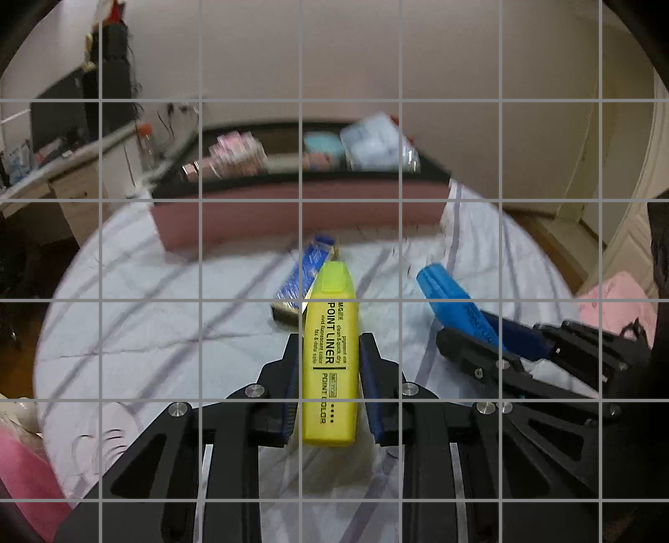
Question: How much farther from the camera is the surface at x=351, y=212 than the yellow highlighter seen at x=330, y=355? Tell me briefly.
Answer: Roughly 11.6 cm farther from the camera.

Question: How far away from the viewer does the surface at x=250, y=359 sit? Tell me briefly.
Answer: It's roughly 13.4 cm from the lens.

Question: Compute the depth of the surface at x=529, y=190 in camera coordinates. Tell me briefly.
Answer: 182.8 cm from the camera.

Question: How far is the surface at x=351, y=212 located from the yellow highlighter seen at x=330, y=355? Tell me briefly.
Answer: Approximately 14.8 cm.

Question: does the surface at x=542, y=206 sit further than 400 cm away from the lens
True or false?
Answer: False

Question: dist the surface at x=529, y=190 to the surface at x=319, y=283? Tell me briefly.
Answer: That's roughly 271.1 cm.

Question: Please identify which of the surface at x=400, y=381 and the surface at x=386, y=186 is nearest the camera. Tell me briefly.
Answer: The surface at x=400, y=381 is closer.

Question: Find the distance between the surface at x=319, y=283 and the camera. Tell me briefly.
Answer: Its depth is about 14.4 cm.

